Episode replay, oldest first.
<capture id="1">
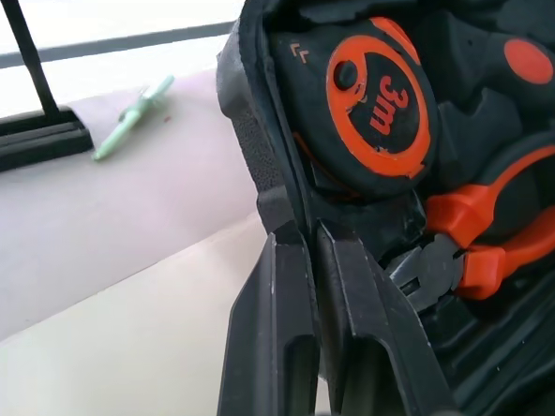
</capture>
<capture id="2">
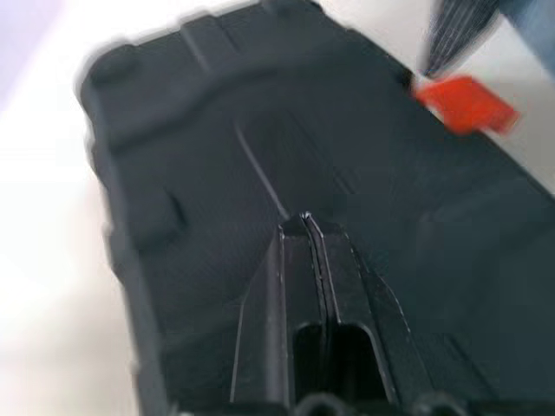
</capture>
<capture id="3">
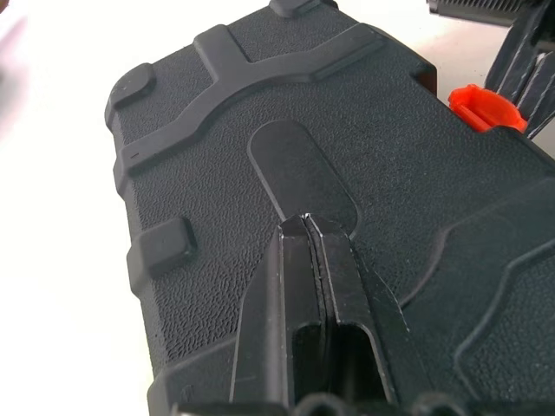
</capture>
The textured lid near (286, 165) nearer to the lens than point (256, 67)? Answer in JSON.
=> {"estimate": true}
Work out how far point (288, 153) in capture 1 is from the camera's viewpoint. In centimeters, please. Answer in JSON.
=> {"estimate_cm": 9.4}
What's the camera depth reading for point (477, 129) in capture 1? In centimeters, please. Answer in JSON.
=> {"estimate_cm": 13.9}
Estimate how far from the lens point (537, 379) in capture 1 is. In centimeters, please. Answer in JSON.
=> {"estimate_cm": 13.7}
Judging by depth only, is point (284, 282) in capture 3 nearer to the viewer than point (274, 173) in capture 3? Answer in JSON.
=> {"estimate": true}
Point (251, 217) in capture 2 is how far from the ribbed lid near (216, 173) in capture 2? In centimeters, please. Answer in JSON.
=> {"estimate_cm": 2.1}
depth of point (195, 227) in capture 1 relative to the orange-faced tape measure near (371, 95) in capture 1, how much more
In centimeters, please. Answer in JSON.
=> {"estimate_cm": 13.2}
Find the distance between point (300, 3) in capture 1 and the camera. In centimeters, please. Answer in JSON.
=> {"estimate_cm": 10.6}
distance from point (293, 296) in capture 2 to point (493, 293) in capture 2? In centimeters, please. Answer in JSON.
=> {"estimate_cm": 6.4}
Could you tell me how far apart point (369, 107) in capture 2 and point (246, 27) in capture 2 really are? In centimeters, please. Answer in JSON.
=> {"estimate_cm": 7.6}
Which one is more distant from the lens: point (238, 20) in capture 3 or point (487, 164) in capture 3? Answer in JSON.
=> {"estimate": "point (238, 20) in capture 3"}
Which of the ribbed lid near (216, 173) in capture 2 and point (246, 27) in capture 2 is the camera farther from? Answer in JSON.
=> {"estimate": "point (246, 27) in capture 2"}
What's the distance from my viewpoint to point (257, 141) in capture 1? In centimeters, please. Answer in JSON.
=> {"estimate_cm": 9.6}
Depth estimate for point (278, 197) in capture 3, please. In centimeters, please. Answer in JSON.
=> {"estimate_cm": 11.5}
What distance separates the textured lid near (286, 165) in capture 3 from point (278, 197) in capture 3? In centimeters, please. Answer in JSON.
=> {"estimate_cm": 1.3}
